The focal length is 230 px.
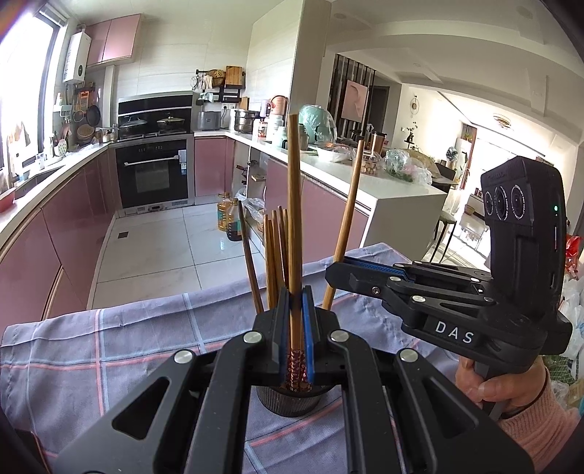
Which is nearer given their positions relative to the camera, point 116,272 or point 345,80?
point 116,272

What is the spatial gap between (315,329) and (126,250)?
75.82 inches

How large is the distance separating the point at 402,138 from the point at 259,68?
3410 mm

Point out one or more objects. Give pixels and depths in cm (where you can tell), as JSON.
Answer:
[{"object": "black oven", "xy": [155, 179], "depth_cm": 187.8}, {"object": "white tiled floor", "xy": [153, 248], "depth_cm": 153.3}, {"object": "holder", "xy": [288, 403]}]

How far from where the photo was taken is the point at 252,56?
6.425ft

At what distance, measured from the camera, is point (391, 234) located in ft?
2.637

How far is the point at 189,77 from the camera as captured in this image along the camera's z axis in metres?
1.894

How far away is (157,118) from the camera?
1804mm

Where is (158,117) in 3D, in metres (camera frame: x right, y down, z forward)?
(-1.417, -1.245, 1.810)

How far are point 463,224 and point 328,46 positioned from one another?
389.4 centimetres

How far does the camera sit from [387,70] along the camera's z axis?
118.96 inches

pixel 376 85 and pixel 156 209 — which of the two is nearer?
pixel 156 209

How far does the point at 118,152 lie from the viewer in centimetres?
152.2

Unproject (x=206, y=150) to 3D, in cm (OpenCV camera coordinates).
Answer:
(-87.0, -84.6, 200.2)

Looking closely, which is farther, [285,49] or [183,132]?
[183,132]

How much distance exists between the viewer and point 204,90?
2.046 m

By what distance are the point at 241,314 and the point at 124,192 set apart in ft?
7.250

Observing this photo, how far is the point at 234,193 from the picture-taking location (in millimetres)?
2062
